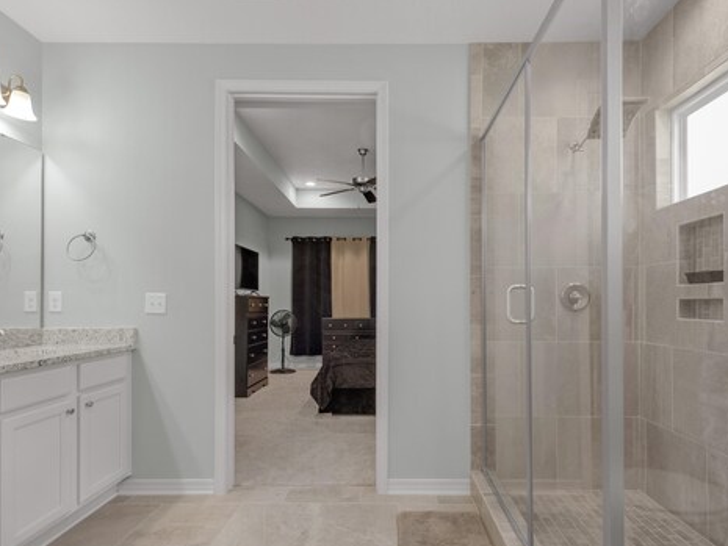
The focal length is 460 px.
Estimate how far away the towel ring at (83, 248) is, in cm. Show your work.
Edge pixels: (66, 246), (97, 246)
Physical size ≈ 18.1 cm
Size in the image = 97 - 66 = 31 px
Depth = focal length · physical size / size in the image = 460 · 18.1 / 31 = 268.6 cm
